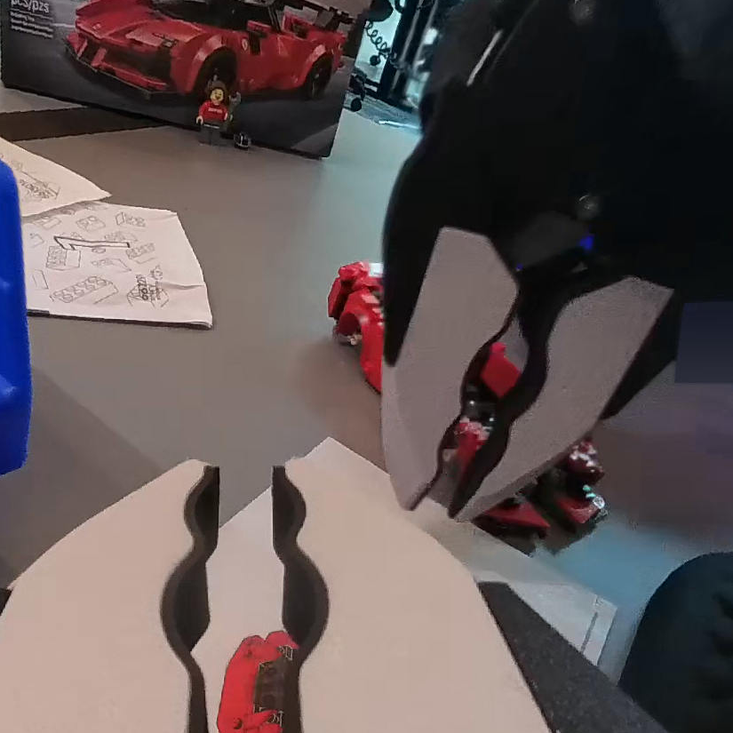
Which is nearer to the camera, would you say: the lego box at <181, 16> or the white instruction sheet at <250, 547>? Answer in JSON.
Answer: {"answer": "white instruction sheet"}
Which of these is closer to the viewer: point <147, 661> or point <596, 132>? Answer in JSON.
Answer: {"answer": "point <147, 661>"}
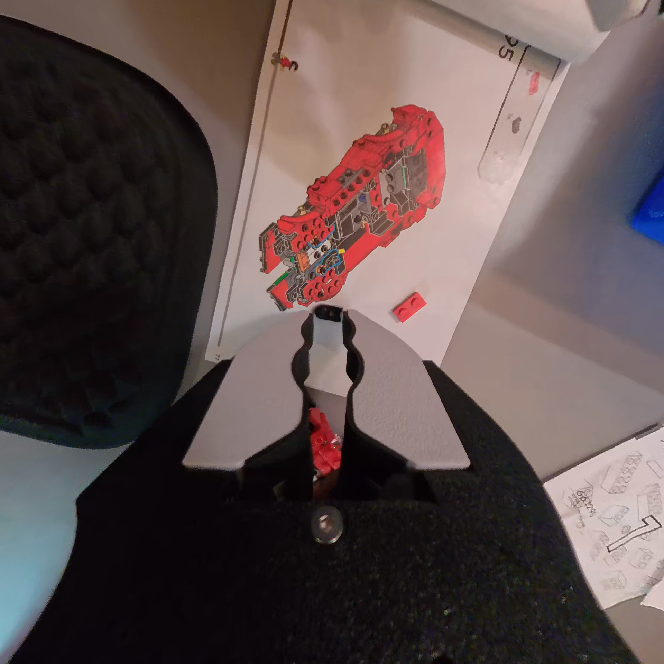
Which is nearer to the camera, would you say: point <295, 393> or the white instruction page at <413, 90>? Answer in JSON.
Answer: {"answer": "point <295, 393>"}
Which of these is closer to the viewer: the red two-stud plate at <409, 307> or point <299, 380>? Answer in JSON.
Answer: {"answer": "point <299, 380>"}
